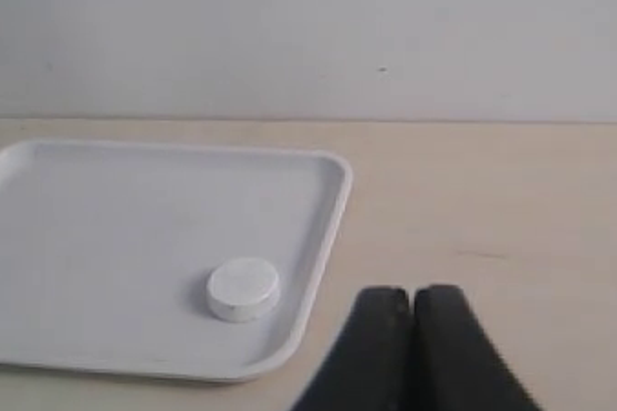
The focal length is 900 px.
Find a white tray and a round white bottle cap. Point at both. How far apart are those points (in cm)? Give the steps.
White tray: pixel (70, 256), depth ≈ 55.2 cm
Round white bottle cap: pixel (241, 285), depth ≈ 50.6 cm
Difference across the image ≈ 11.3 cm
Depth difference = 55.2 − 50.6 = 4.6 cm
Distance = √(difference across the image² + depth difference²) = √(11.3² + 4.6²) = 12.2 cm
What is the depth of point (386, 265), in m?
0.530
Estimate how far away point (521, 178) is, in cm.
59.4
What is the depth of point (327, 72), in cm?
64.7
